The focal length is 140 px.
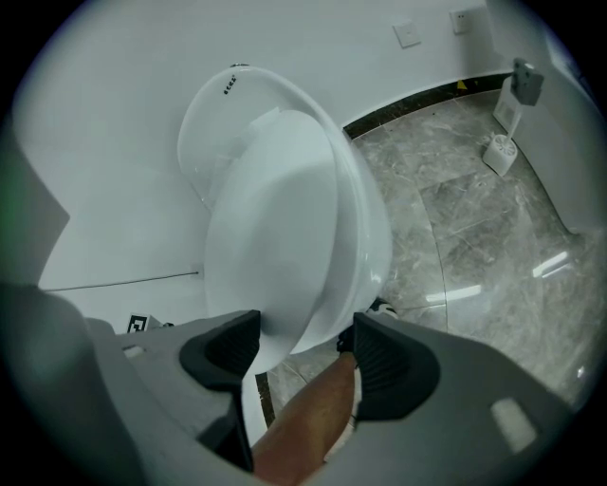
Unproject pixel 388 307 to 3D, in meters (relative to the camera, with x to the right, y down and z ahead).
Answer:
(0.301, 0.230, 0.449)

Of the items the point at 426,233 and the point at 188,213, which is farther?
the point at 188,213

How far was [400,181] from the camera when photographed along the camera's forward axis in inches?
19.19

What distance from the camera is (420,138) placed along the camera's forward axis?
0.435 metres

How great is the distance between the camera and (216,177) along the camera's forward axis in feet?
1.252

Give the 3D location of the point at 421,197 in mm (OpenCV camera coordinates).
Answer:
(432, -167, 432)

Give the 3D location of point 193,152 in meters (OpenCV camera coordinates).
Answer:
(-0.317, -0.259, 0.308)

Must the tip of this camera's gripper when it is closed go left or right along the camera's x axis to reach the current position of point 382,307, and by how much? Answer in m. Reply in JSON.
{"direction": "right", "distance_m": 0.284}

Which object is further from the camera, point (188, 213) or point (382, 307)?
point (188, 213)

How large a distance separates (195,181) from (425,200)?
78.4 cm

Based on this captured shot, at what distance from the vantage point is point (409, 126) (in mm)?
467

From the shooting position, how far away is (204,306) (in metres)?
0.696

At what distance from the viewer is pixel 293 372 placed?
0.667 meters

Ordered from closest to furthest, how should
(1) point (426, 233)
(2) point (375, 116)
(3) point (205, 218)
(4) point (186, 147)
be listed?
(4) point (186, 147) → (1) point (426, 233) → (2) point (375, 116) → (3) point (205, 218)

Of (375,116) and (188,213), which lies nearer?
(375,116)

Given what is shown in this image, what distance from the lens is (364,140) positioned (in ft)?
1.996

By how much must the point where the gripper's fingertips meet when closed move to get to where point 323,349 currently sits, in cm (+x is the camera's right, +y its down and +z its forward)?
(9.9, 45.4, 48.2)

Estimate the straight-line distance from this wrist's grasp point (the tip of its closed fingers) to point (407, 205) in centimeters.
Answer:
56.6

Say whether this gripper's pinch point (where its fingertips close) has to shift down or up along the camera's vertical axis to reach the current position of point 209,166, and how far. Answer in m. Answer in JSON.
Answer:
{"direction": "up", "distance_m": 0.282}

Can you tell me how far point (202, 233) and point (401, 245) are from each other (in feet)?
3.441

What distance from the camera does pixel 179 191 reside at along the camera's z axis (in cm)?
71.1

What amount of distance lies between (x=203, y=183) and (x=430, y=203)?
0.771 meters

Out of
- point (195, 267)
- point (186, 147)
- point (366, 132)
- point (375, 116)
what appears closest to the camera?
point (186, 147)

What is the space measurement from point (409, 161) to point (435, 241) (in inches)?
13.34

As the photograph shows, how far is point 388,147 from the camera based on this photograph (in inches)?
20.84

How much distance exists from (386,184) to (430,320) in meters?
0.538

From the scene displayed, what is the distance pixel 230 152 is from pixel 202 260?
0.688 m
